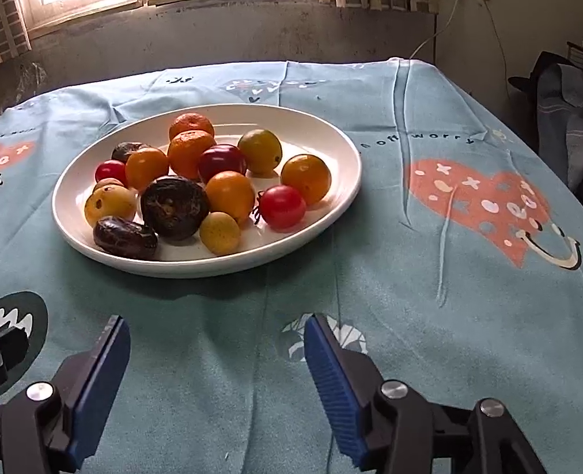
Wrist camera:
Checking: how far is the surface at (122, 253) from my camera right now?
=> 0.195 m.
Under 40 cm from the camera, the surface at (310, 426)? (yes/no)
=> Yes.
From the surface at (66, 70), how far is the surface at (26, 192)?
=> 1.009 m.
